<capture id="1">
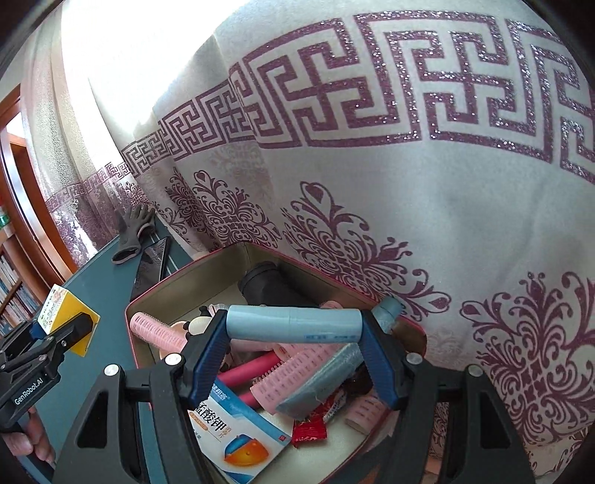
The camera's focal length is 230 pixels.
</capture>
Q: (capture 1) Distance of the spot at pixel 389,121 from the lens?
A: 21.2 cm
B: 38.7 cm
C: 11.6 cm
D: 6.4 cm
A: D: 6.4 cm
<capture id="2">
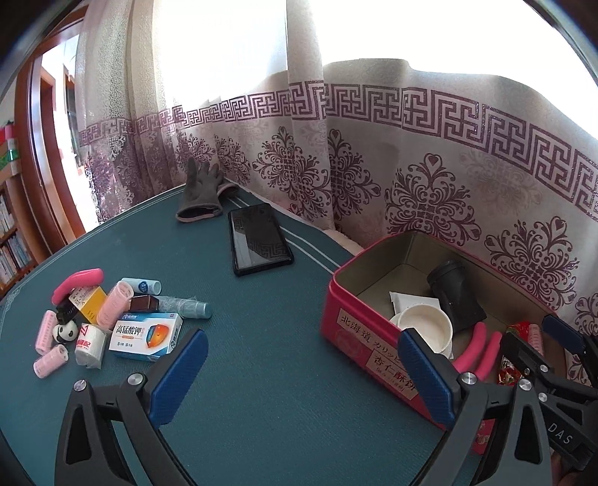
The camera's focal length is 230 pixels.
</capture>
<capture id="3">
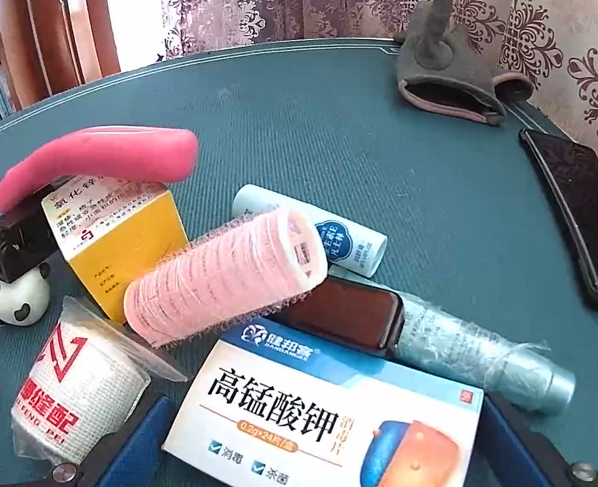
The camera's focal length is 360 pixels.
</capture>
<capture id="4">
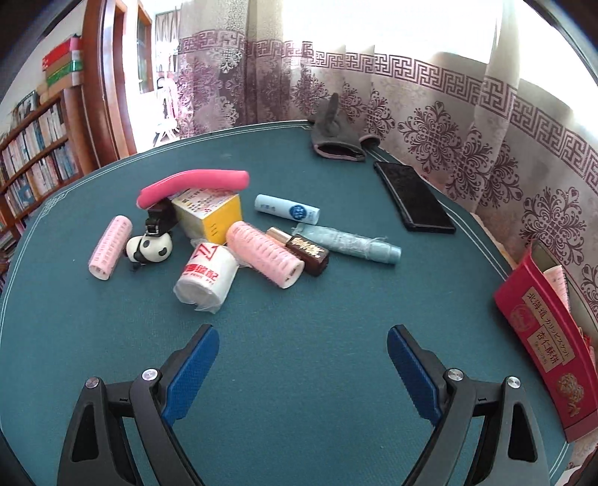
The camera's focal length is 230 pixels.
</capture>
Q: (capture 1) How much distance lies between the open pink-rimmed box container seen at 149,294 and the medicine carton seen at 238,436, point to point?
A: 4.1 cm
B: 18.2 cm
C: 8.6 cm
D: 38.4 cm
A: B: 18.2 cm
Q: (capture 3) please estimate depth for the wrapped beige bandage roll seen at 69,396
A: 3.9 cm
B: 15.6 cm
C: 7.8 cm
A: C: 7.8 cm
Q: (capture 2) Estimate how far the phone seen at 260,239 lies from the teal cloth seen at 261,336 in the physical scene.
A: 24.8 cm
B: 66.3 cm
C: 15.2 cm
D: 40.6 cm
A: C: 15.2 cm
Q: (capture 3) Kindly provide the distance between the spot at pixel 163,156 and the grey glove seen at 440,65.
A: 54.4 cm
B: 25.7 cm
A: B: 25.7 cm
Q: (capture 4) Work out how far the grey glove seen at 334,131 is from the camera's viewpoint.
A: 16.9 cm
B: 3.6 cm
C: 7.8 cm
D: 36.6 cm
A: D: 36.6 cm
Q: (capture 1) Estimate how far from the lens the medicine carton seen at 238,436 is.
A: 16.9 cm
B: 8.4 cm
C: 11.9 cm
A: C: 11.9 cm
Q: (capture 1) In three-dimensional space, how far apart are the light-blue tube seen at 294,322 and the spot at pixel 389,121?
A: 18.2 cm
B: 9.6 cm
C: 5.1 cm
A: B: 9.6 cm
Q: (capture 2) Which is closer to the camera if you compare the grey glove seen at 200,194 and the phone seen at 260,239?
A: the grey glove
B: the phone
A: B: the phone
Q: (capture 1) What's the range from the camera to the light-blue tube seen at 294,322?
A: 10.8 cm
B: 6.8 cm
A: A: 10.8 cm
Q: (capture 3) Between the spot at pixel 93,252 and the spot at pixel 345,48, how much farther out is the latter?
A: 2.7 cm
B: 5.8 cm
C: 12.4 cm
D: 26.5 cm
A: D: 26.5 cm
